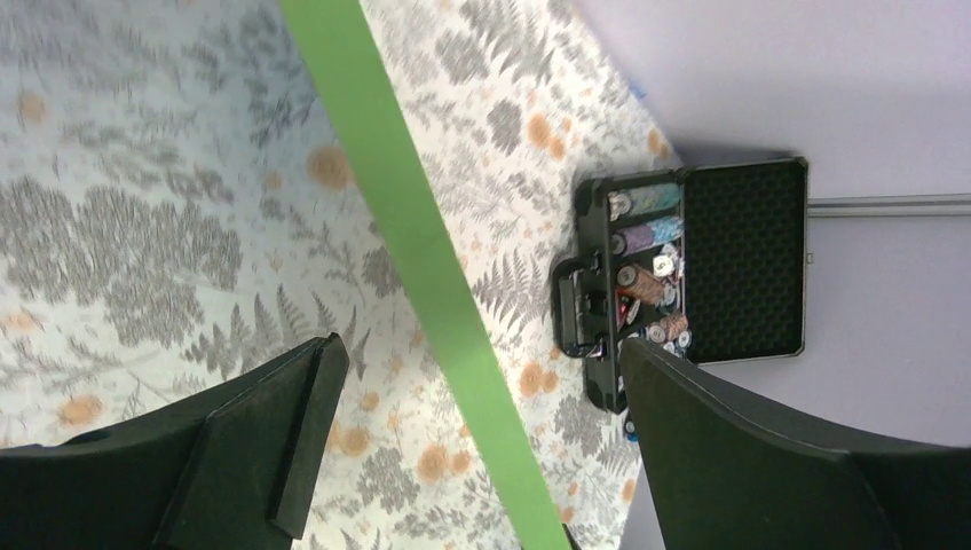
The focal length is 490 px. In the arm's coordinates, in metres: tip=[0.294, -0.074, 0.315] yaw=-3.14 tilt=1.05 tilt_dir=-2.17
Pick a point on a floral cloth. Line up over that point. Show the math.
Floral cloth: at (194, 252)
Going straight down, the gripper lands at: (465, 339)
Error right in the image: about -0.003 m
Error up in the image: about 0.023 m
Image right, in the arm's axes = (cos(yaw), sin(yaw)) = (cos(-3.14), sin(-3.14)) = (-1.000, -0.002)
Image up, in the arm's axes = (-sin(yaw), cos(yaw)) = (0.002, -1.000)
Move = error right * image right + error up * image up = -0.003 * (-1.000, -0.002) + 0.023 * (0.002, -1.000) = (0.003, -0.023) m
Target = tip + move = (0.294, -0.074) + (0.003, -0.023) = (0.297, -0.097) m
Distance to move = sqrt(0.003^2 + (-0.023)^2) = 0.023 m
Lined up before the move (within 0.02 m)? 0.023 >= 0.02, so no
